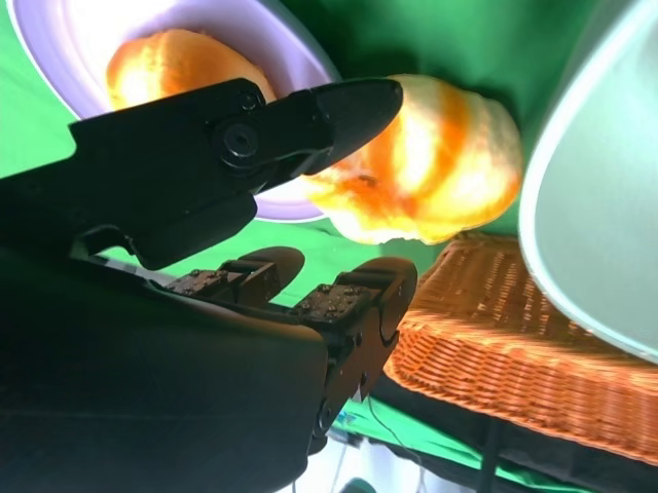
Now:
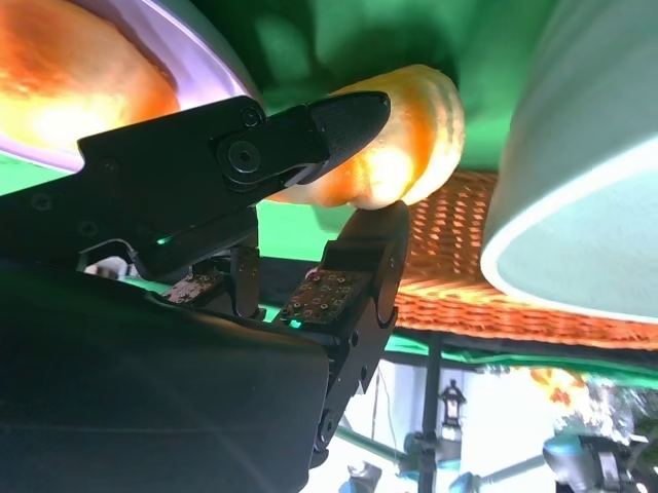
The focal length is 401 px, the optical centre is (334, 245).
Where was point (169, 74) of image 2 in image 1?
hidden
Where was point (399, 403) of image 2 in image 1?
out of view
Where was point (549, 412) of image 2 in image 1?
out of view
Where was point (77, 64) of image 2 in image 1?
hidden
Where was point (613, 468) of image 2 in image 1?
out of view
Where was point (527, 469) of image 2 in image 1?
out of view
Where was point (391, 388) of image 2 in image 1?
out of view
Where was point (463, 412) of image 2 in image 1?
out of view
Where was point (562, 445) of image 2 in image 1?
out of view
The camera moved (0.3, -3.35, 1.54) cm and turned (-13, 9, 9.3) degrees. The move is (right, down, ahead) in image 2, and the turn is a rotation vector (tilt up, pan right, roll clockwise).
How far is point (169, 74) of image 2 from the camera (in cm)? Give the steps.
In image 1: hidden, so can't triangulate
Depth ≈ 17.8 cm
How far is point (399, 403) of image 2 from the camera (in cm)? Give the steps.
In image 1: out of view, so can't triangulate
Depth ≈ 163.6 cm
